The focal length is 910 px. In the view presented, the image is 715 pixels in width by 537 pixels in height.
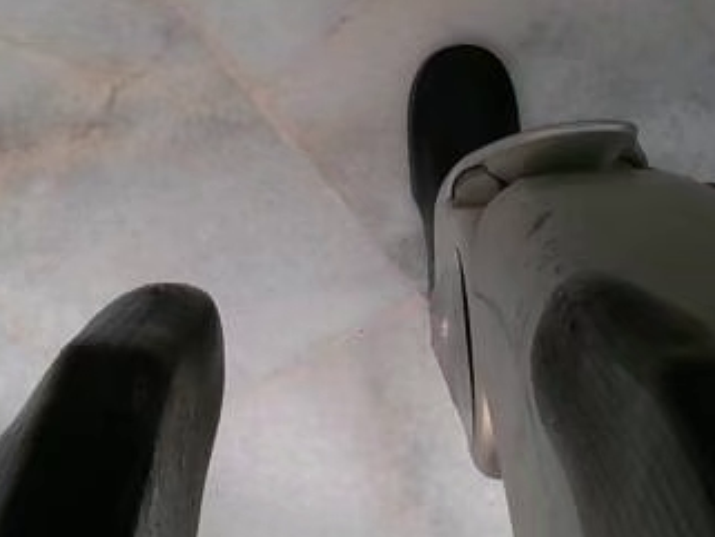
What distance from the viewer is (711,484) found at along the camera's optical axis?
6.6cm

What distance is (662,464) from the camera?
7.2cm

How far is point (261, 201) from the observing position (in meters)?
0.628

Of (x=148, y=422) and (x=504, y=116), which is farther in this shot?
(x=504, y=116)

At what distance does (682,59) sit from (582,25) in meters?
0.071

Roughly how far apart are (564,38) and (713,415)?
22.97 inches

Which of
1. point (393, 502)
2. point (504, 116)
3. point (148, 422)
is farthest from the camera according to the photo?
point (393, 502)

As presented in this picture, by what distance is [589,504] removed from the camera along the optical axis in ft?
0.296

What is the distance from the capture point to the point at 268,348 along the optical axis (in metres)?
0.652

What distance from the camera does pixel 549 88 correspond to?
24.73 inches

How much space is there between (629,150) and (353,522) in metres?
0.460

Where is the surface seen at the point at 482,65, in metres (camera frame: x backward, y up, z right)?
(-0.598, 0.134, 0.082)

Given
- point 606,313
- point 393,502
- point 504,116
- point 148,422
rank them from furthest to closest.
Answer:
point 393,502
point 504,116
point 606,313
point 148,422

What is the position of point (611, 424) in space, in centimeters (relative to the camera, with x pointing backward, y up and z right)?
(-8.4, -1.4, 2.3)

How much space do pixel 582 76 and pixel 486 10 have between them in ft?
0.262

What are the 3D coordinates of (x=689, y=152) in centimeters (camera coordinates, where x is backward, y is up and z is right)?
(-63.0, 8.0, 22.7)

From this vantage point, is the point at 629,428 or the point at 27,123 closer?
the point at 629,428

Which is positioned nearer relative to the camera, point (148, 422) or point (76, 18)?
point (148, 422)

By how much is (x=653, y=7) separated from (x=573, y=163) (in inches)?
15.06

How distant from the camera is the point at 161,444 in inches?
2.70

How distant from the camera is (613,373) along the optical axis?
0.277 ft

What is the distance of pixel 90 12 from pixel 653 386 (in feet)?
1.954

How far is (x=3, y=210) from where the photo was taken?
2.093 ft
